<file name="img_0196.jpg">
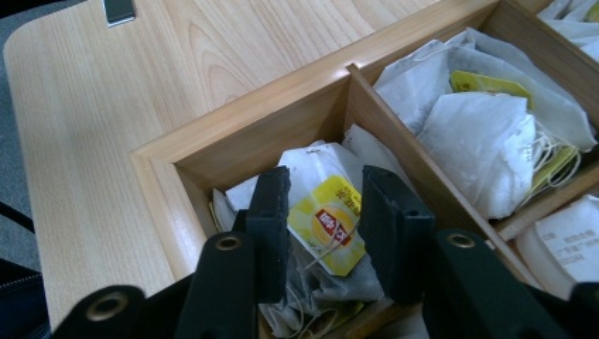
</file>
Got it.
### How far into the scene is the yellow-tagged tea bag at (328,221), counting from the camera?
Approximately 104 mm.

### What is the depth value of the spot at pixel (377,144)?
Approximately 110 mm.

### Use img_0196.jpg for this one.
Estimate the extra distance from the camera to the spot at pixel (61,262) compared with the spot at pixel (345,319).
Approximately 63 mm.

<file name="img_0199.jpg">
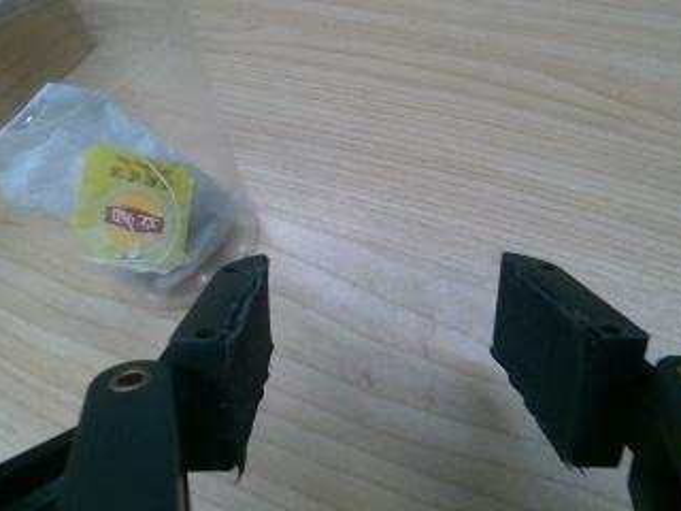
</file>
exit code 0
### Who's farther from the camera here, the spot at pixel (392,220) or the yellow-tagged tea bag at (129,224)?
The spot at pixel (392,220).

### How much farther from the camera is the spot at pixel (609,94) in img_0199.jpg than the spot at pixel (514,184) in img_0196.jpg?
71 mm.

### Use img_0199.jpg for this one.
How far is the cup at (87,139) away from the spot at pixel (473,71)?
Approximately 139 mm.

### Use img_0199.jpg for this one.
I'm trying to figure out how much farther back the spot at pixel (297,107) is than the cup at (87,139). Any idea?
Approximately 61 mm.

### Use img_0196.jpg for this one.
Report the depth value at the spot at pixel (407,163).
Approximately 102 mm.

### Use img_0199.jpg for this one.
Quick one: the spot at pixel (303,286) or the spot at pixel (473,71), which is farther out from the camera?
The spot at pixel (473,71).

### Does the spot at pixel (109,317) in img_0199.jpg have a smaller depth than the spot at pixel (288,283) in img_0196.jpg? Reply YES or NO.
NO.

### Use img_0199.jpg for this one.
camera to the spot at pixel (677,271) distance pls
Approximately 128 mm.

